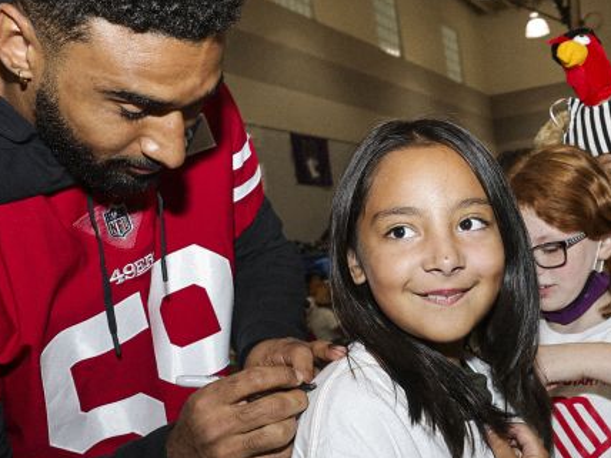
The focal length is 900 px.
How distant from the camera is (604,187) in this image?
5.52ft

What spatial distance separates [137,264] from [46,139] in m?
0.24

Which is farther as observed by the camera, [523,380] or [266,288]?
[266,288]

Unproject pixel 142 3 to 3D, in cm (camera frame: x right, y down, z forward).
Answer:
(-19, -27, 114)

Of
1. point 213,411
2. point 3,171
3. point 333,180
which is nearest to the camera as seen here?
point 213,411

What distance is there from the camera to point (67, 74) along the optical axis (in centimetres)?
120

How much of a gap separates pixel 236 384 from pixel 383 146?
0.45m

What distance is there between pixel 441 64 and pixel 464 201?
16.8 metres

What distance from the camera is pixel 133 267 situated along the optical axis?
4.62 ft

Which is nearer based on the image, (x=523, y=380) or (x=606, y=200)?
(x=523, y=380)

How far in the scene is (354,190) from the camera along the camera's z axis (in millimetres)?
1336

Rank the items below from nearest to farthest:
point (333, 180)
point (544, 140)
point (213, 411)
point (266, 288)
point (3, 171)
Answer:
point (213, 411), point (3, 171), point (266, 288), point (544, 140), point (333, 180)

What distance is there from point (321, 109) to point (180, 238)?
40.2ft

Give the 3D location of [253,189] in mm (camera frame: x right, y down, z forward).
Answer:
(-91, -72, 1731)

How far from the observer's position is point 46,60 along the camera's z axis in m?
1.23

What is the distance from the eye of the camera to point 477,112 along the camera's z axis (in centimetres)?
1867

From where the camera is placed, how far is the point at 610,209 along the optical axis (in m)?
1.66

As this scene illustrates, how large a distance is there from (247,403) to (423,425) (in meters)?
0.27

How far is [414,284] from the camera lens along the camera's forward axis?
1230 mm

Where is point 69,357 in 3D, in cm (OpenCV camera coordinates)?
(-33, 18, 132)

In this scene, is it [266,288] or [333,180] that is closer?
[266,288]

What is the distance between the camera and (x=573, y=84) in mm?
2670

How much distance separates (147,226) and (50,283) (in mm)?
204
